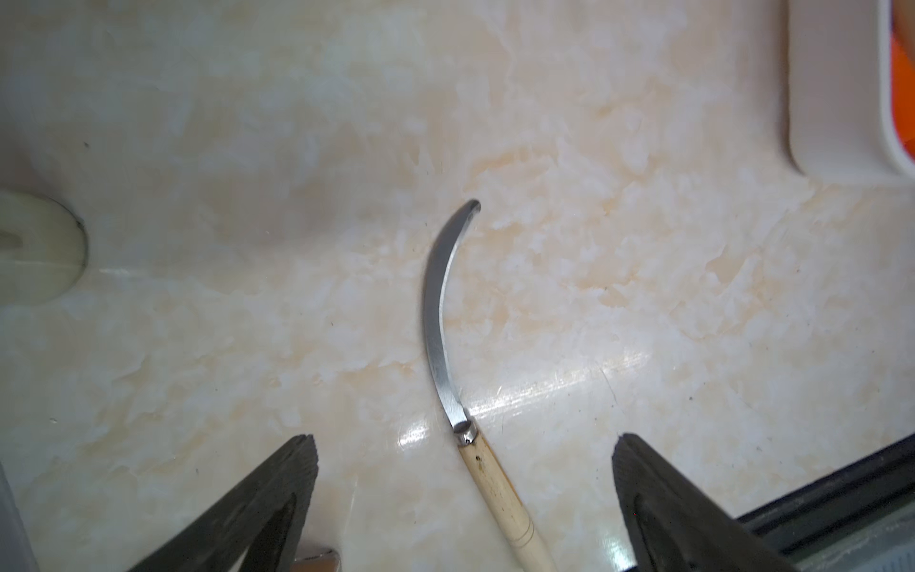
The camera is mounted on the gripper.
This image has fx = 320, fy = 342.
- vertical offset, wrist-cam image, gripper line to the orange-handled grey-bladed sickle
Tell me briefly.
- Should be 5.2 in down.
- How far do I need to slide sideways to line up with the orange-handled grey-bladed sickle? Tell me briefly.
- 0.7 in to the right, roughly.
